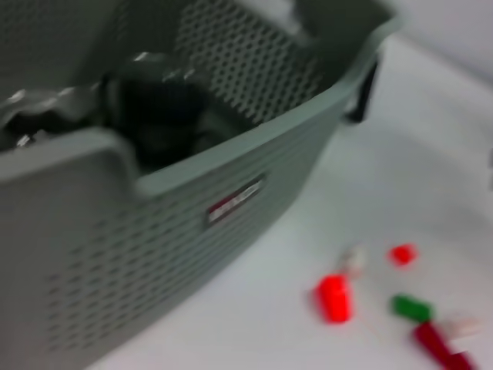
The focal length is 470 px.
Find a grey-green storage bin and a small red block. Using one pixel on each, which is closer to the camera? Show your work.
Grey-green storage bin: pixel (106, 243), depth ≈ 20.2 cm
Small red block: pixel (401, 254), depth ≈ 43.2 cm
Depths: 20.2 < 43.2
Answer: grey-green storage bin
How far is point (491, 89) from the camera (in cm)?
81.9
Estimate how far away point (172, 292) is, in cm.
29.5
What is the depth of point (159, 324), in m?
0.321
